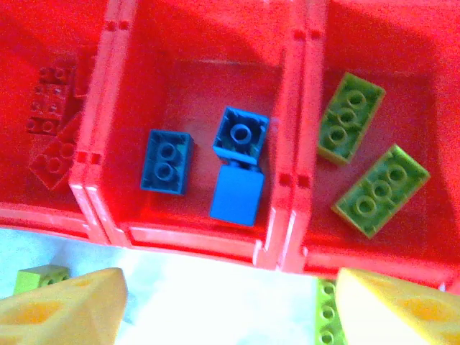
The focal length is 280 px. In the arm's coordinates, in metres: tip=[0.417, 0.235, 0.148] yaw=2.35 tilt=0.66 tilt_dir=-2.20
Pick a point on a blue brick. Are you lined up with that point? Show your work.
Blue brick: pixel (168, 157)
Going straight down, the gripper lands at: (249, 257)
Error right in the picture ≈ -0.064 m
Error up in the picture ≈ 0.076 m
Picture right, in the arm's axes = (cos(yaw), sin(yaw)) = (cos(2.35), sin(2.35)) = (-0.703, 0.711)
Picture up, in the arm's axes = (-sin(yaw), cos(yaw)) = (-0.711, -0.703)
Move = error right × picture right + error up × picture up = -0.064 × (-0.703, 0.711) + 0.076 × (-0.711, -0.703) = (-0.009, -0.099) m
Goal = tip + move = (0.417, 0.235) + (-0.009, -0.099) = (0.408, 0.136) m
Distance to move = √((-0.009)² + (-0.099)²) = 0.099 m
Lined up (within 0.02 m)? 0.099 ≥ 0.02, so no
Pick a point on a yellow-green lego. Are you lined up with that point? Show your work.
Yellow-green lego: pixel (42, 276)
Going straight down, the gripper lands at: (249, 257)
Error right in the picture ≈ -0.157 m
Error up in the picture ≈ -0.015 m
Picture right, in the arm's axes = (cos(yaw), sin(yaw)) = (cos(2.35), sin(2.35)) = (-0.703, 0.711)
Picture up, in the arm's axes = (-sin(yaw), cos(yaw)) = (-0.711, -0.703)
Move = error right × picture right + error up × picture up = -0.157 × (-0.703, 0.711) + (-0.015) × (-0.711, -0.703) = (0.121, -0.101) m
Goal = tip + move = (0.417, 0.235) + (0.121, -0.101) = (0.538, 0.134) m
Distance to move = √(0.121² + (-0.101)²) = 0.158 m
Lined up (within 0.02 m)? 0.158 ≥ 0.02, so no
